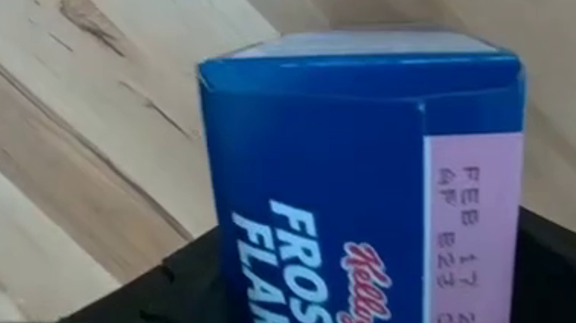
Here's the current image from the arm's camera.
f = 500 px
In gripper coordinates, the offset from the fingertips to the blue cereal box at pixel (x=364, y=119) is 0.7 cm left, 3.5 cm up and 3.6 cm back.
